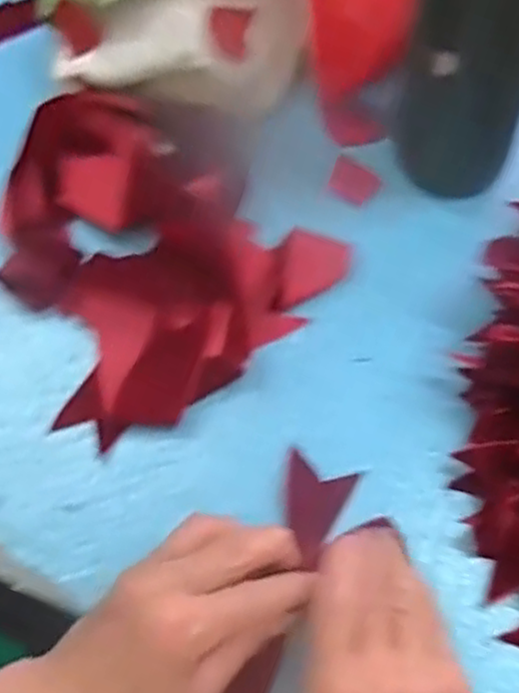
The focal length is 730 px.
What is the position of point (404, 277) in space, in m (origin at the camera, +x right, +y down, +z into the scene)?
(0.091, -0.042, 0.462)

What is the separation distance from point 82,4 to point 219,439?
319mm

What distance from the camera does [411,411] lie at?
1.361ft

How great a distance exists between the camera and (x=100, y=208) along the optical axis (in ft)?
1.649

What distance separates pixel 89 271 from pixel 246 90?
17.6cm

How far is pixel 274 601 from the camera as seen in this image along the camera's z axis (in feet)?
1.055

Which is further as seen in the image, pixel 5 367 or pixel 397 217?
pixel 397 217

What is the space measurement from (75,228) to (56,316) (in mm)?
67

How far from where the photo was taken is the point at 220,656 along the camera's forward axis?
314mm

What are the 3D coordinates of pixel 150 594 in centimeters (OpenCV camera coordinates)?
(-4.7, 10.8, 30.8)

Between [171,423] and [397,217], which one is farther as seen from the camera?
[397,217]

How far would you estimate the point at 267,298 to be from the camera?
1.460ft

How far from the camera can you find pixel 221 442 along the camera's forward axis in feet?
1.333

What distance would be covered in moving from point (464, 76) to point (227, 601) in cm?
32.5

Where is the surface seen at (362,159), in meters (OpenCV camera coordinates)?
(0.073, -0.128, 0.524)

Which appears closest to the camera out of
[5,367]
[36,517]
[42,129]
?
[36,517]

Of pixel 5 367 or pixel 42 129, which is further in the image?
pixel 42 129

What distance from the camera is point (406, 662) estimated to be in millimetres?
294

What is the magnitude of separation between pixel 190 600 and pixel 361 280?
23.6 cm

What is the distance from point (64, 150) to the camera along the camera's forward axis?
1.606 ft

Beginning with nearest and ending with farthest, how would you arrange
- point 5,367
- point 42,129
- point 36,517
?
point 36,517 < point 5,367 < point 42,129

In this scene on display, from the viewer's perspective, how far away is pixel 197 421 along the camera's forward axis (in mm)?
411

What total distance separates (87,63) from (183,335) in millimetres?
231
